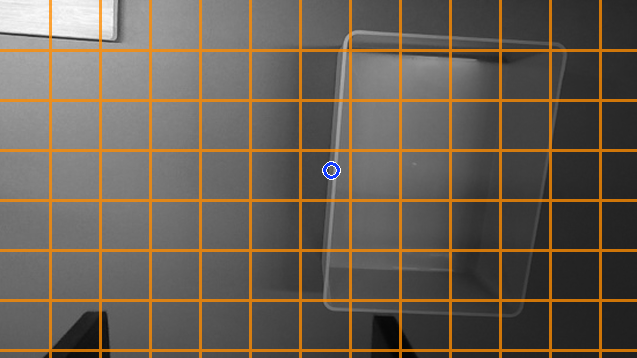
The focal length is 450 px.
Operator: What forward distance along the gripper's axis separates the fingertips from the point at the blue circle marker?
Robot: Approx. 38.7 centimetres
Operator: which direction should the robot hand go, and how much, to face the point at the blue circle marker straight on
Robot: Right 8.5 centimetres; up 0.3 centimetres
